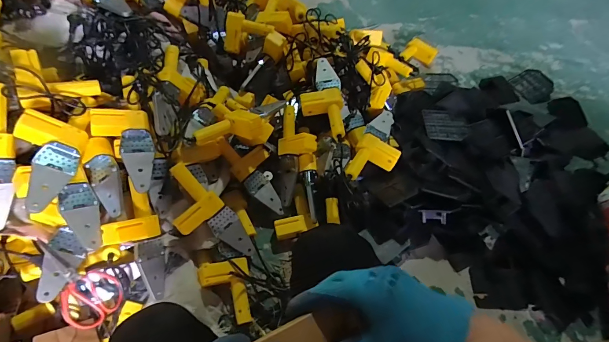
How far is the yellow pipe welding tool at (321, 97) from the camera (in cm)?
93.0
